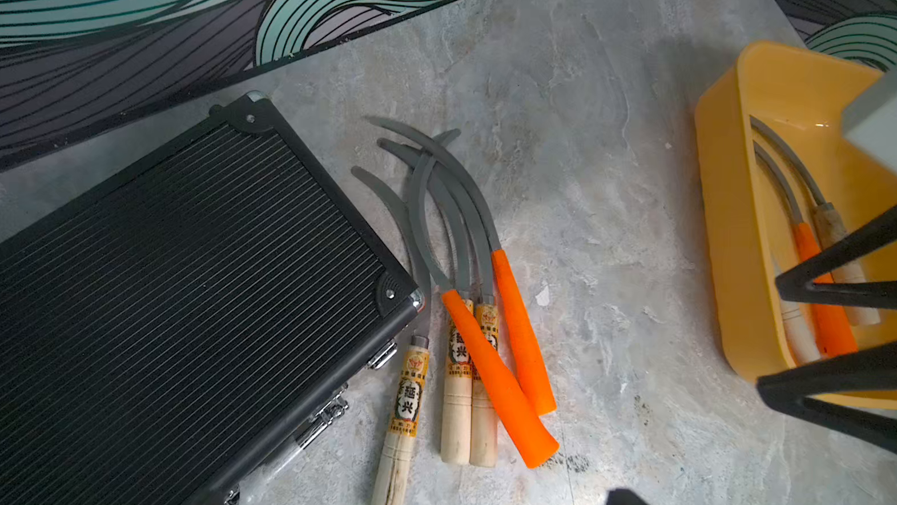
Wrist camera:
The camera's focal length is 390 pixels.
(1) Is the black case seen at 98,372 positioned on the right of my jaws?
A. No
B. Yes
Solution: A
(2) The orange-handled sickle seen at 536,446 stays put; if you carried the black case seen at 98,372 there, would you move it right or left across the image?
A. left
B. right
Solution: B
